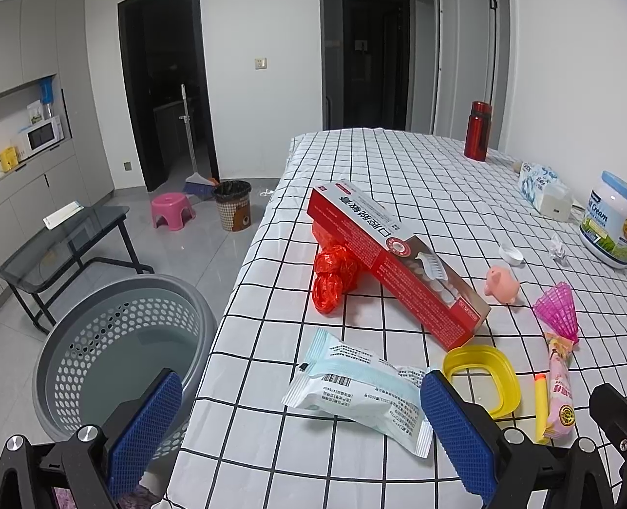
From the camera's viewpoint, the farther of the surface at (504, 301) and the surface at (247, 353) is the surface at (504, 301).
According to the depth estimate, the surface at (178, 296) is 36 cm from the camera.
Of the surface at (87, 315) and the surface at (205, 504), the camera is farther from the surface at (87, 315).
